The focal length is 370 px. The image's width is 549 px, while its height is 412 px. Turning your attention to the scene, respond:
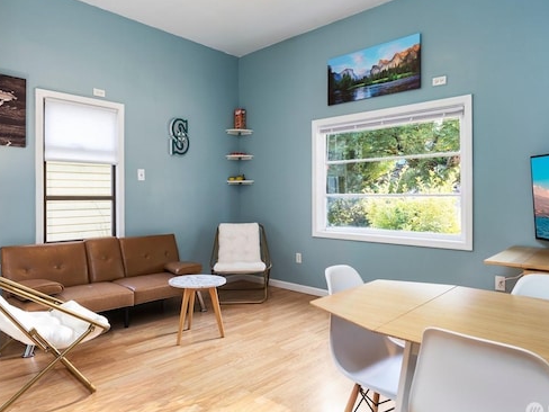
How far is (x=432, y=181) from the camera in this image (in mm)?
3823

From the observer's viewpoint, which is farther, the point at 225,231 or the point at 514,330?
the point at 225,231

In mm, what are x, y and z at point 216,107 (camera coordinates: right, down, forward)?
(-814, -1375, 5063)

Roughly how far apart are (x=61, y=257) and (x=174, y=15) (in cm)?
284

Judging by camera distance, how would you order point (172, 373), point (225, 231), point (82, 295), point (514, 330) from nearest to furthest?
point (514, 330), point (172, 373), point (82, 295), point (225, 231)

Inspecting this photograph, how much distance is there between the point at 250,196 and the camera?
5.30m

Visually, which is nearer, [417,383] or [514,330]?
[417,383]

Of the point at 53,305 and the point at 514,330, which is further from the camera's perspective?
the point at 53,305

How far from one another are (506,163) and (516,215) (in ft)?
1.46

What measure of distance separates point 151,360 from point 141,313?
3.82 feet

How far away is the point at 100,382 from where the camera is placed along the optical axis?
2420 millimetres

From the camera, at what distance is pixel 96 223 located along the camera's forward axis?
13.0 ft

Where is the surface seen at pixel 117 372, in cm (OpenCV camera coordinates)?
(-110, 116, 257)

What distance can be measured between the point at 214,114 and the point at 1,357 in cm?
356

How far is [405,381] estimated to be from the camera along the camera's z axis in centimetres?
134

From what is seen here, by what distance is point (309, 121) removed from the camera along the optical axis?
460cm

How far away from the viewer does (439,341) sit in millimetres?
1069

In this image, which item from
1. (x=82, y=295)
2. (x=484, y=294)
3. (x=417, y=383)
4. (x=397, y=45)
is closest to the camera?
(x=417, y=383)

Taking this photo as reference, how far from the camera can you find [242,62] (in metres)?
5.32

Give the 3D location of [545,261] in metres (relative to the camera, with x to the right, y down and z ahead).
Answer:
(1.78, 0.36, 2.56)

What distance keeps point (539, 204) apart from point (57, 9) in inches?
183

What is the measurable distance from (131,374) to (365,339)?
167 centimetres

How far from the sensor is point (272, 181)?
16.4 ft
